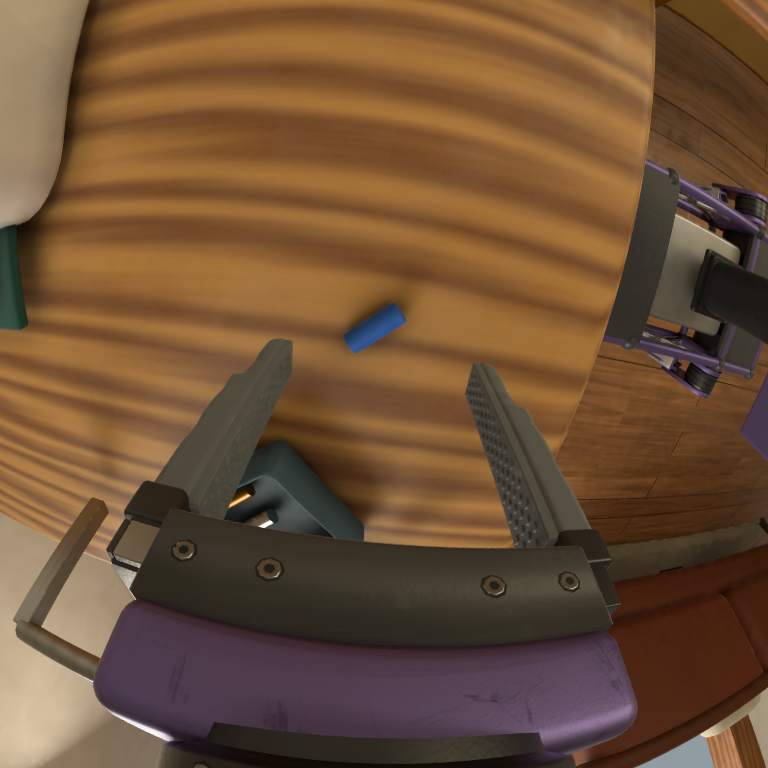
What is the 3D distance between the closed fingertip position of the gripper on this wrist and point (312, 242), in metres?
0.112

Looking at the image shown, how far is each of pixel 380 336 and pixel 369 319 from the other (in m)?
0.013

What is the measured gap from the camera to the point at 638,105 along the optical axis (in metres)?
0.169

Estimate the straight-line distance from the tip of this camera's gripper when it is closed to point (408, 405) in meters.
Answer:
0.119

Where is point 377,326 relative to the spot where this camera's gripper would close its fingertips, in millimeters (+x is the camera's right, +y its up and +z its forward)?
(-3, 29, 69)

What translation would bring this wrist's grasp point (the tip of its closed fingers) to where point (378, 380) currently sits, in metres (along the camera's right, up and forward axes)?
(-0.003, -0.005, 0.105)

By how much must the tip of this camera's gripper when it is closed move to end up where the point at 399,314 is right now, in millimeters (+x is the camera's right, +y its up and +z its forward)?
(11, 36, 65)

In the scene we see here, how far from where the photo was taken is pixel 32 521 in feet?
1.320

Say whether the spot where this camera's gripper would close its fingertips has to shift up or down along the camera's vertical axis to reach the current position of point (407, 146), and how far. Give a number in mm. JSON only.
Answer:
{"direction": "up", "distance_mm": 138}

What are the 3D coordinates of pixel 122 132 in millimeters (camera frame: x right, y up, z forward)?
(-189, 182, 179)

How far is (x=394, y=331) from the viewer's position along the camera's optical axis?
0.838 ft

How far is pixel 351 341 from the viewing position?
243 mm

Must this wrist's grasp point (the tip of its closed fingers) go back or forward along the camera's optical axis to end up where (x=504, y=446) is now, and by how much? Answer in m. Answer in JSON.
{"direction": "back", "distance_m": 0.053}

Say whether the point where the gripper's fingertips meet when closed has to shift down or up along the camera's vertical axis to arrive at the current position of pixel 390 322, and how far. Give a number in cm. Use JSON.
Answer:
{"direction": "up", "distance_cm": 3.2}

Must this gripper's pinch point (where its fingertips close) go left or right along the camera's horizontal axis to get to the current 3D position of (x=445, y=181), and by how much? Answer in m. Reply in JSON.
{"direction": "right", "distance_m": 0.039}

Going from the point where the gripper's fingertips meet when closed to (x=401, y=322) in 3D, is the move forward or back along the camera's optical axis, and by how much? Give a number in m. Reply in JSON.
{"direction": "forward", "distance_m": 0.070}

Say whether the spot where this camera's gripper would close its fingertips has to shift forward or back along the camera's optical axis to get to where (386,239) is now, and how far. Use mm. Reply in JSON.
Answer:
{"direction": "forward", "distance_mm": 58}

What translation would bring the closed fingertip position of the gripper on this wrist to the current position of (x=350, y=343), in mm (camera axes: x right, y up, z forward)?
(-21, 19, 75)

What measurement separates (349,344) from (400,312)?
0.039 m

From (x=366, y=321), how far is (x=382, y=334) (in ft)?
0.044
